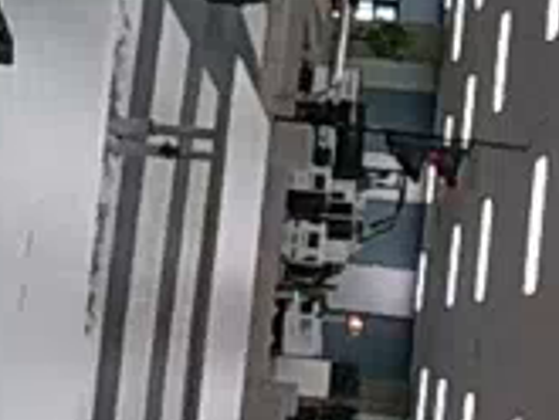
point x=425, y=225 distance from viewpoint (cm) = 1242
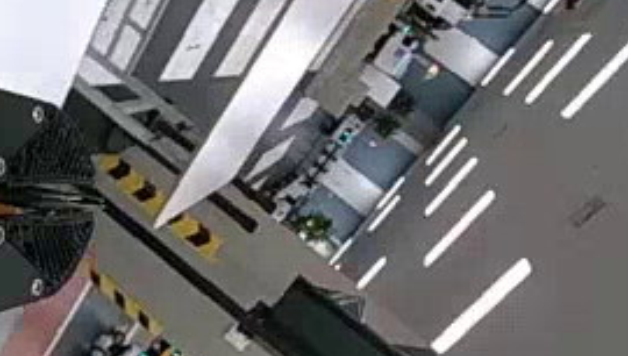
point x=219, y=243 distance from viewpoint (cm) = 264
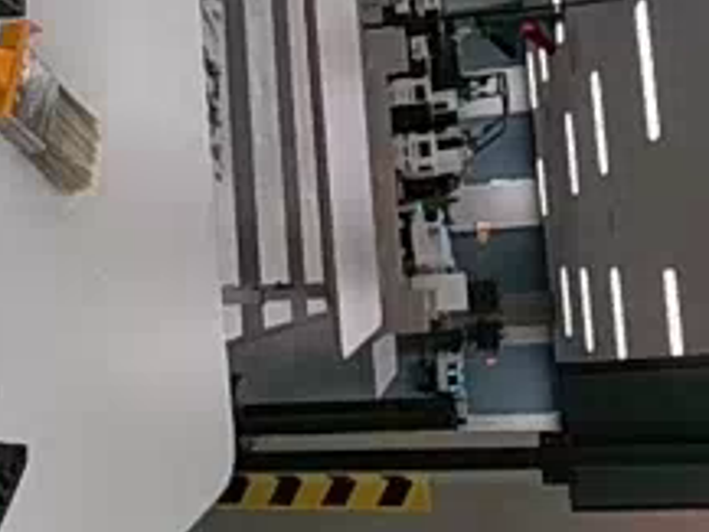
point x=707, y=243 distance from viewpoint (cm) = 555
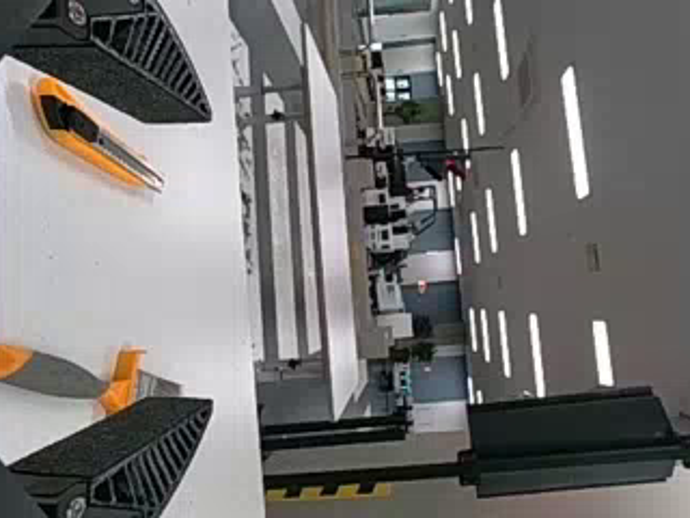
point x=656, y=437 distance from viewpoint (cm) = 159
